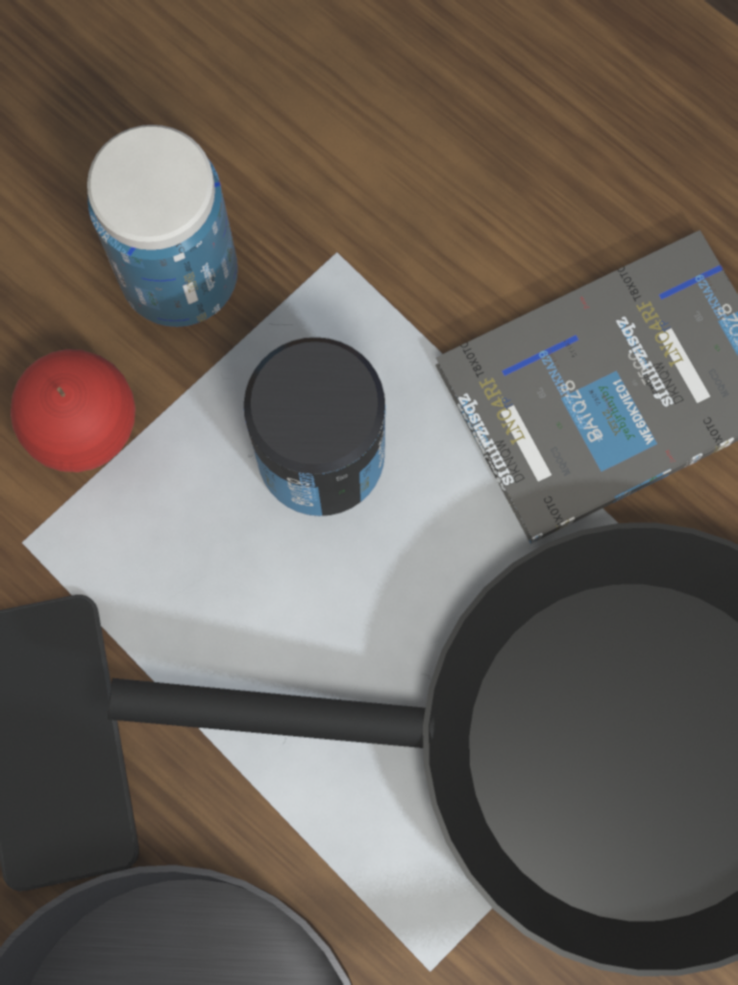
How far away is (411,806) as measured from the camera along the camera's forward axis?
36.86 inches

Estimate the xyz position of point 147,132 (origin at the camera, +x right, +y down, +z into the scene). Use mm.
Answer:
(-116, -188, 884)

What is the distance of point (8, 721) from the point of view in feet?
3.084

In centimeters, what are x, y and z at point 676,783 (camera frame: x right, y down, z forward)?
(17.0, 16.1, 93.4)

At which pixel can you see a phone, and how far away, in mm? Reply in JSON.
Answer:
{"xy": [60, 749], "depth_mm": 936}

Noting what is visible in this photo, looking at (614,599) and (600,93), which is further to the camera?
(600,93)

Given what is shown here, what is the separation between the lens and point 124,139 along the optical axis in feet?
2.898

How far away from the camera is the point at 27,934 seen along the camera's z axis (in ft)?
2.713

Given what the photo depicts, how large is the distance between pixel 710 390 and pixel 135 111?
38.6cm

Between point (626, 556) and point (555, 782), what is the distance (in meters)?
0.131

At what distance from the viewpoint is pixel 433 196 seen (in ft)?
3.345

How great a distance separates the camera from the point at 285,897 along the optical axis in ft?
3.037

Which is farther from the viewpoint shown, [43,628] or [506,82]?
[506,82]

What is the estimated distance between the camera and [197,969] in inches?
35.96

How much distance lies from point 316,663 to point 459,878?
0.143 metres

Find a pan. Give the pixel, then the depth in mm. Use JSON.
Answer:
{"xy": [566, 744], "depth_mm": 940}

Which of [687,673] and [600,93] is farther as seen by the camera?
[600,93]

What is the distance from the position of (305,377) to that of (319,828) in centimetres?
25.2

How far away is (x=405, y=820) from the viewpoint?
36.79 inches
